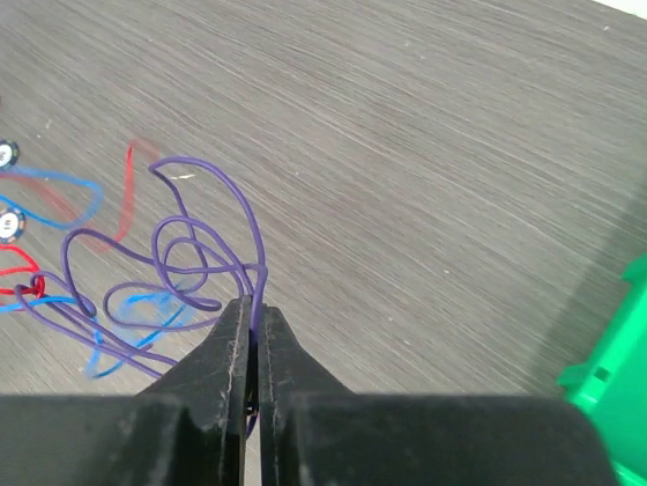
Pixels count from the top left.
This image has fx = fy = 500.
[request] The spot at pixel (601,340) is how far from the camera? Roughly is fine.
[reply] The spot at pixel (601,340) sits about 37cm away.
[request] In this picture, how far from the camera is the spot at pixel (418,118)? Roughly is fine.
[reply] Somewhere near 45cm.
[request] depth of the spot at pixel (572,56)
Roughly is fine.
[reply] It's 45cm away.
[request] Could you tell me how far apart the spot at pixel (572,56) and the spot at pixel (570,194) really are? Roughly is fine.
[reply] About 12cm, straight-line.
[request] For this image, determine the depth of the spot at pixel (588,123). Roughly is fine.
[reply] Estimated at 43cm.
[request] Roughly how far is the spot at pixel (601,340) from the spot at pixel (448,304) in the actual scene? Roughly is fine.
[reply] Just about 10cm.
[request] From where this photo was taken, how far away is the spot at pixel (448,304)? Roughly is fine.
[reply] Maybe 40cm.
